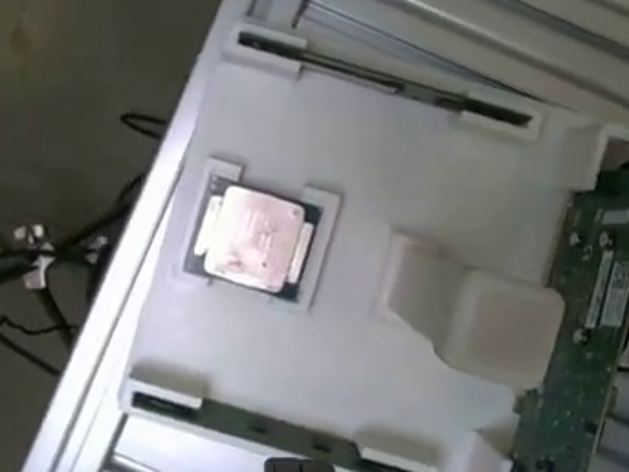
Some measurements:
Is the square silver processor chip more than 0.1 m wide from edge to edge? Return JSON.
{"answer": false}
What horizontal direction, left or right, takes the green expansion card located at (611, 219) to the square silver processor chip in this picture? Return JSON.
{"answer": "left"}
